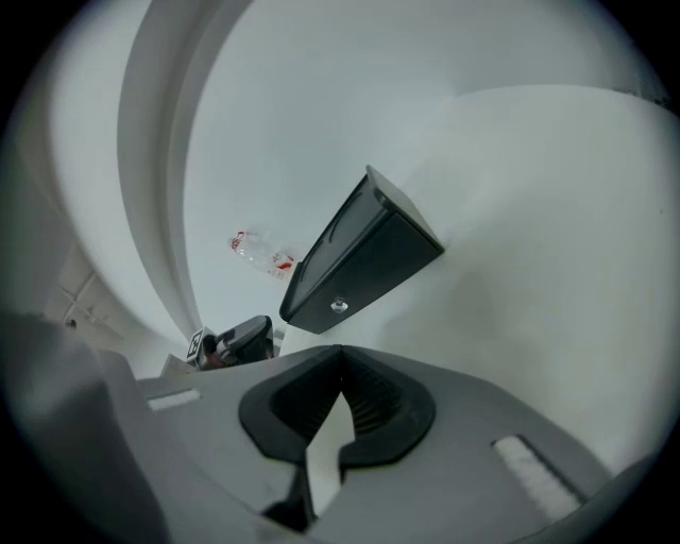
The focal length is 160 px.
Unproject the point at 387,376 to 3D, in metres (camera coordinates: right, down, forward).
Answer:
(0.022, 0.051, 0.067)

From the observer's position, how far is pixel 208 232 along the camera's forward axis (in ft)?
1.637

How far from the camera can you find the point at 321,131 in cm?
30.4

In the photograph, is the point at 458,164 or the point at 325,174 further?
the point at 325,174

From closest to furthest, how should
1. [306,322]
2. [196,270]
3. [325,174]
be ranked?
[306,322]
[325,174]
[196,270]

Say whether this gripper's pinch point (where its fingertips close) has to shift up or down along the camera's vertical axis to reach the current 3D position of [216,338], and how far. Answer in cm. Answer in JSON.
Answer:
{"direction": "down", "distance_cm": 6.5}

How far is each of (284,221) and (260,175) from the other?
151 mm

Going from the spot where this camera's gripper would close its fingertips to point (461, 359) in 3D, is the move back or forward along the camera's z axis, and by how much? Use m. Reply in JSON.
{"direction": "back", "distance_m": 0.019}

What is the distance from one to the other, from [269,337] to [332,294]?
0.492 ft

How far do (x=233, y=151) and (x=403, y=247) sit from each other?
1.600ft

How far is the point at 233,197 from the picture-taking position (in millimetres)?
414

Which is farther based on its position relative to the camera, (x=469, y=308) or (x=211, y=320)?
(x=211, y=320)

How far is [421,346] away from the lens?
119 mm

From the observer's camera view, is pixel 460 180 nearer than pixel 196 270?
Yes

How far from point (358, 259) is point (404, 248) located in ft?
0.140

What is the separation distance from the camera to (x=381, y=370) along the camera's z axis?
0.238ft

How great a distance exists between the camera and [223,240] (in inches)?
20.80

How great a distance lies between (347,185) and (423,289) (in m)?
0.354

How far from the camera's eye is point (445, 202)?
15.8cm

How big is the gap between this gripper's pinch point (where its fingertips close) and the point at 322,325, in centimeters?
15.0

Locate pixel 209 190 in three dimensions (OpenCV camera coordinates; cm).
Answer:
(-41.6, -24.8, 39.2)

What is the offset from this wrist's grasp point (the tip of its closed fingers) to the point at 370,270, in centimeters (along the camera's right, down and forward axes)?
(3.5, -5.2, 5.2)

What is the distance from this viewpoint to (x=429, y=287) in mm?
138

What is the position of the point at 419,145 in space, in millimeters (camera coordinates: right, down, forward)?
(162, -262, 270)

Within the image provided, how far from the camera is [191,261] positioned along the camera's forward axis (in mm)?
610

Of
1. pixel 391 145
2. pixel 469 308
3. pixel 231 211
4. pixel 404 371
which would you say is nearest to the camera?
pixel 404 371

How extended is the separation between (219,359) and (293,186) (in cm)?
42.6
